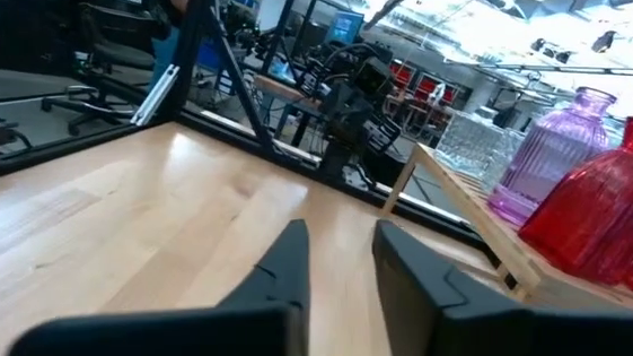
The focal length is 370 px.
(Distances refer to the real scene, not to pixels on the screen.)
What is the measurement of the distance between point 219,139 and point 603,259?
64.3cm

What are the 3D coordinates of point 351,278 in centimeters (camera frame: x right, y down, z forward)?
(4.2, 12.3, 44.7)

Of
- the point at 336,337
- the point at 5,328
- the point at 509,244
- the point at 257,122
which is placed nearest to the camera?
the point at 5,328

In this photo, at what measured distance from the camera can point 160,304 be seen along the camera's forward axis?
0.289 meters

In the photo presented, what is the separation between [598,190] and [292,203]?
1.295ft

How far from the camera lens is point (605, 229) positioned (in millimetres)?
255

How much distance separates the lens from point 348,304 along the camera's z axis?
15.59 inches

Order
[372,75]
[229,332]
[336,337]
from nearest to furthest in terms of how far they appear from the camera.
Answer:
[229,332]
[336,337]
[372,75]

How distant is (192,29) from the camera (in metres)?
0.697

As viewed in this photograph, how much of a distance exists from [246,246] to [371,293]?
158mm

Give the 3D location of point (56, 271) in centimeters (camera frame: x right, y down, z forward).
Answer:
(-20.1, 7.2, 27.4)

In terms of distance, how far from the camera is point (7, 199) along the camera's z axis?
322 mm

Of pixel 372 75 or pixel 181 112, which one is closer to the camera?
pixel 372 75

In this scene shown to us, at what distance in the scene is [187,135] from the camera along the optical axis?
26.49 inches

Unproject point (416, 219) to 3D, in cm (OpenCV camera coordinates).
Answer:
(21.4, 8.9, 78.7)

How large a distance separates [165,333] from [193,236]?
1.238ft

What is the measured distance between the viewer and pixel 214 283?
33.7 cm

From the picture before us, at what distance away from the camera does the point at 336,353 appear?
1.057 feet

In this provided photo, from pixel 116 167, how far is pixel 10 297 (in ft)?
0.778

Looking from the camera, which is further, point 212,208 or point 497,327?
point 212,208

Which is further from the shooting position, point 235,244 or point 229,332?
point 235,244

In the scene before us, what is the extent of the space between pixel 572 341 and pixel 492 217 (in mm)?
316

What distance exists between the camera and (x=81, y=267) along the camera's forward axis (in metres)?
0.289
